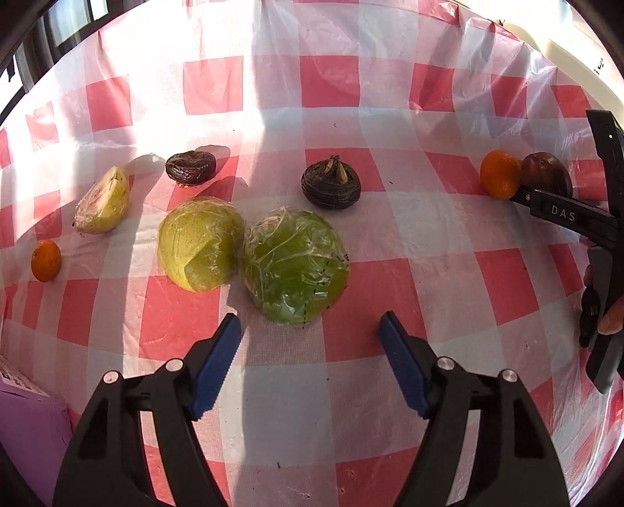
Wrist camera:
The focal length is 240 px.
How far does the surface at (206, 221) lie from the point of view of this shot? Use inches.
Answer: Around 4.9 in.
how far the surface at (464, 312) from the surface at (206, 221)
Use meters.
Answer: The distance is about 0.162 m.
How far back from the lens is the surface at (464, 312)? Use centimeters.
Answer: The surface at (464, 312) sits about 12.3 cm away.
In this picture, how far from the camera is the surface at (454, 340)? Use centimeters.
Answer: The camera is 11.6 cm from the surface at (454, 340).
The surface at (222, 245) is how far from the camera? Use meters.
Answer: The depth is 0.126 m.
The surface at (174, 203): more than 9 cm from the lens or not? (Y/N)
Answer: Y
